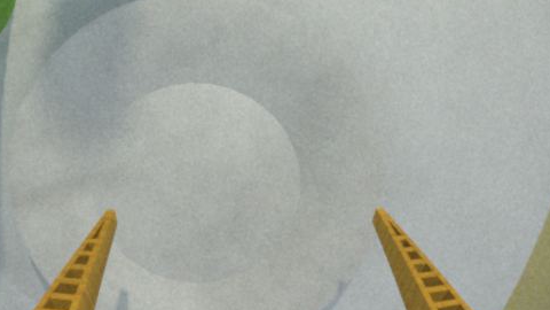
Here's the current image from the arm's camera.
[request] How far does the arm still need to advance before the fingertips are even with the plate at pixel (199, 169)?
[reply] 0.042 meters.
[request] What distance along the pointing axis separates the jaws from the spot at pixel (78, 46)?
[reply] 0.044 meters.
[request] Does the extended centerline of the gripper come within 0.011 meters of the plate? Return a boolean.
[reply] False
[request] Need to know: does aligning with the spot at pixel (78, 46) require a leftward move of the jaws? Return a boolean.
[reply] True
